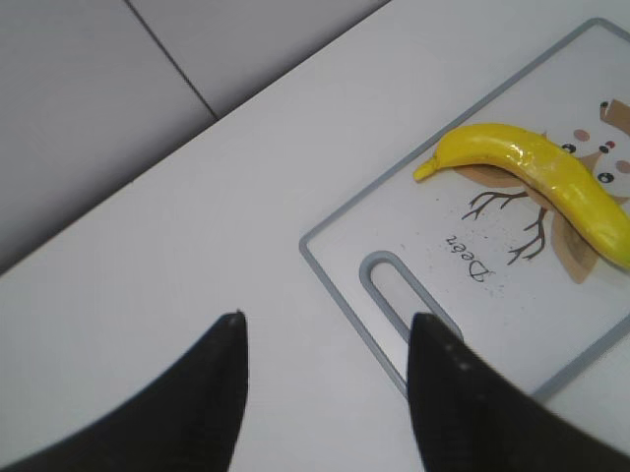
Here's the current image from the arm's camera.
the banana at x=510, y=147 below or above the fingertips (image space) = Above.
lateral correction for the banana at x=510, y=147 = Right.
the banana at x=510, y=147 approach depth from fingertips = 30 cm.
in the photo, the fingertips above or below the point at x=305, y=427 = Above.
